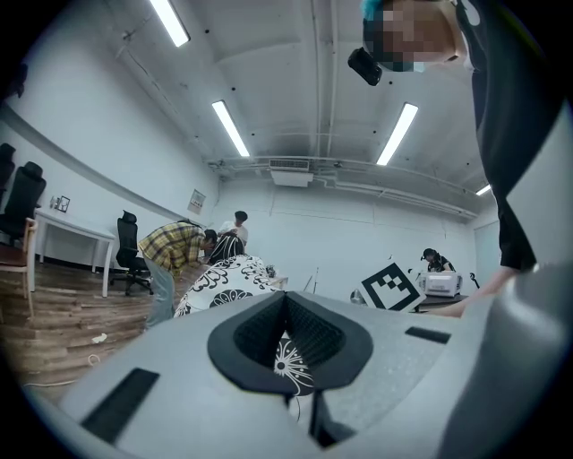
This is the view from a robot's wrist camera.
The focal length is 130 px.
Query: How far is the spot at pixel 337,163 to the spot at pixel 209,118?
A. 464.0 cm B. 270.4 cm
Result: B
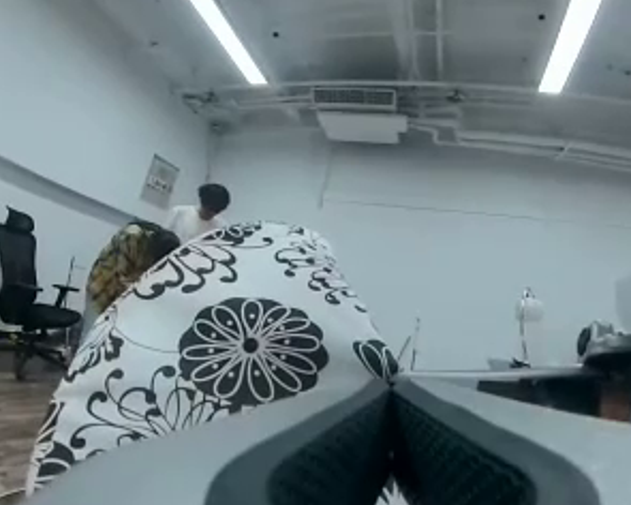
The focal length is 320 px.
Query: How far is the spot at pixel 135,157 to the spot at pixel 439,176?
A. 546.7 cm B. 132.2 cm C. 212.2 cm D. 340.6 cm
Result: D
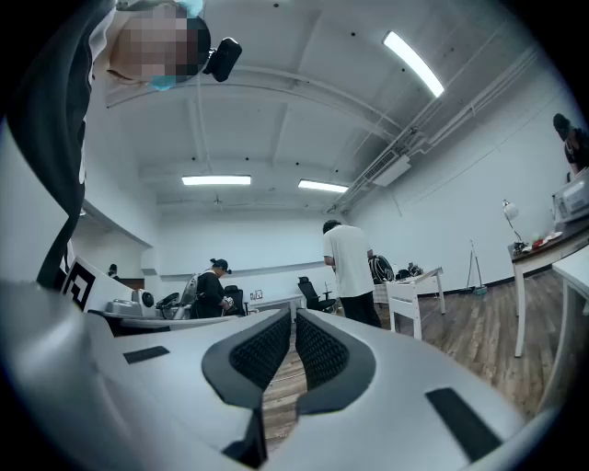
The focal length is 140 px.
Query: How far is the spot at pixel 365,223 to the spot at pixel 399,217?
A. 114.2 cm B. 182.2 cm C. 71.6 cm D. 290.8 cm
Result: A
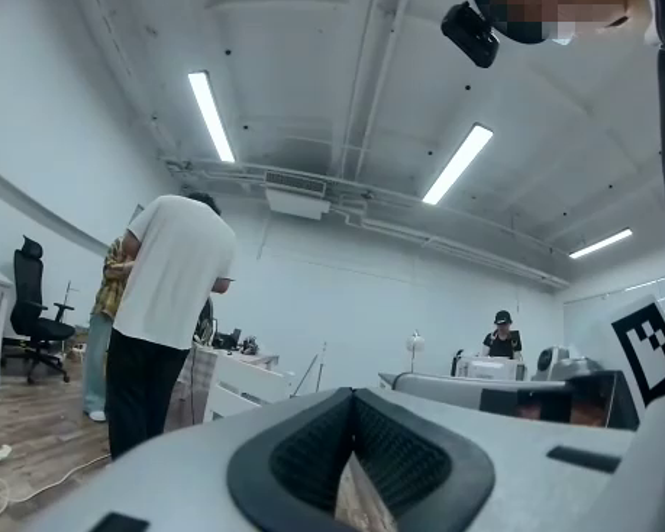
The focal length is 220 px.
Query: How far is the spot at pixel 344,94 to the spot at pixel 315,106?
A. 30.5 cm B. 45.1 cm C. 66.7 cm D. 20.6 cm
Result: B
